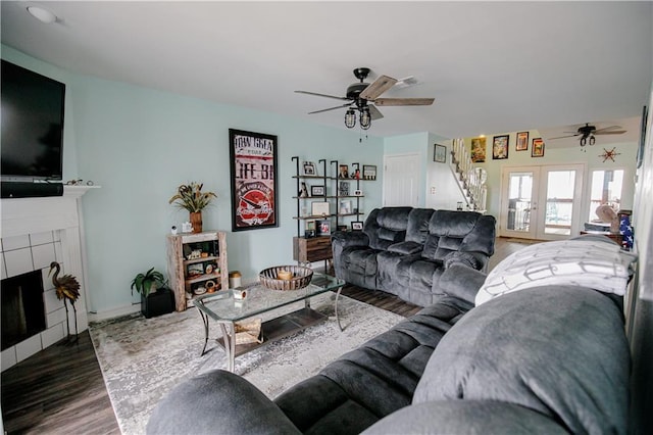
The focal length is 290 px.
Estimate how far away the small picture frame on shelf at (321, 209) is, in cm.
469.1
